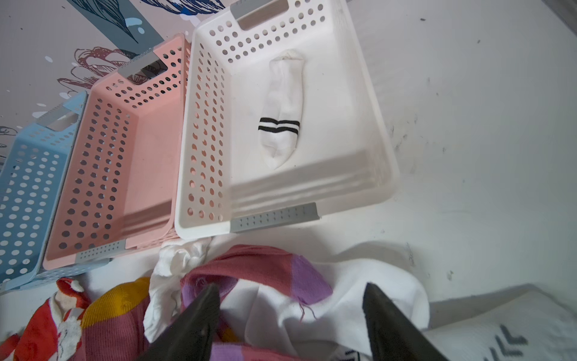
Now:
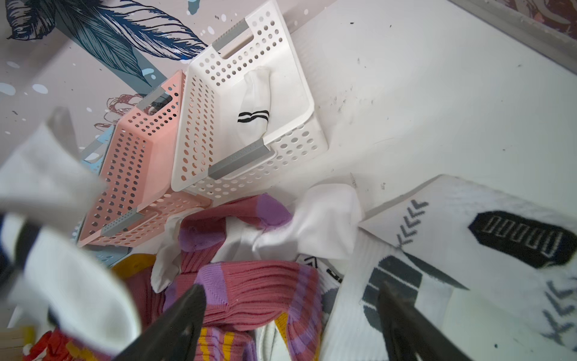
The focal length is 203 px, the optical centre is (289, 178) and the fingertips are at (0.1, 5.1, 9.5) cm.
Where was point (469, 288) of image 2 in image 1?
out of view
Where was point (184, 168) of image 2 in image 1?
[191, 196]
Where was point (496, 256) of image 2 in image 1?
out of view
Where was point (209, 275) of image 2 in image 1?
[226, 358]
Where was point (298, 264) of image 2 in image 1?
[337, 359]
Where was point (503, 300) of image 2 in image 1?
out of view
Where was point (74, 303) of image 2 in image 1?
out of view
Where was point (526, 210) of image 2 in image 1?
out of view
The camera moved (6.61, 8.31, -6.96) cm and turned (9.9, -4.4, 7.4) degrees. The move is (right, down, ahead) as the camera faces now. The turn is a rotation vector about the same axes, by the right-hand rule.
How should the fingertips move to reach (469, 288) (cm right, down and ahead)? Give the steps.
Same point in image 1: out of view, so can't triangulate
Depth by eye ≈ 14.0 cm
Right of the camera ≈ 12.5 cm
Down from the camera ≈ 7.1 cm
Offset = (right, down, depth) - fingertips = (12.5, 7.1, 14.0) - (0.1, 5.1, 9.5) = (12.4, 2.0, 4.5) cm
If I closed now, would that point be between the fingertips? no
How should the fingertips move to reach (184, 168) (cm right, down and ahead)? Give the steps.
Same point in image 1: (191, 196)
Lens distortion: small
With the camera's turn undone = (191, 196) rotated by (-9.9, 4.4, -7.4) degrees = (212, 243)
Shift in y = 243 - 168 = 75 px
Pixels from centre = 243 - 178 = 65 px
Depth = (focal length · move down - pixels from centre · move ahead) / shift = (203 · 8.31 - 65 · (-6.96)) / 75 = (1686.93 - (-452.4)) / 75 = 2139.33 / 75 = 28.5 cm
Right of the camera = (x - centre x) · depth / focal length = (184 - 289) · 28.5 / 203 = -14.7 cm
Down from the camera = (y - centre y) · depth / focal length = (168 - 178) · 28.5 / 203 = -1.4 cm
Offset = (right, down, depth) - fingertips = (-14.7, -1.4, 28.5) - (0.1, 5.1, 9.5) = (-14.8, -6.5, 19.0) cm
If I closed now, would that point be between the fingertips? no
